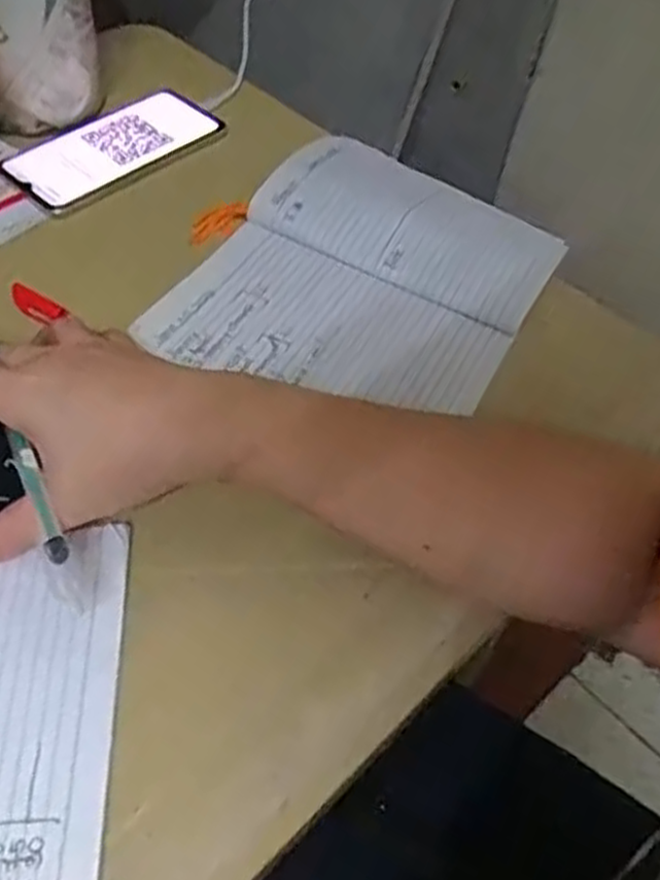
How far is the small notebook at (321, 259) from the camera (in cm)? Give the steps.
Edge pixels: (200, 264), (482, 398)
Physical size ≈ 20.4 cm
Apparent size = √((482 − 200)² + (398 − 264)²) = 312 px
Focal length ≈ 790 px
Distance from the camera = focal length × physical size ÷ apparent size = 790 × 20.4 ÷ 312 = 51.7 cm
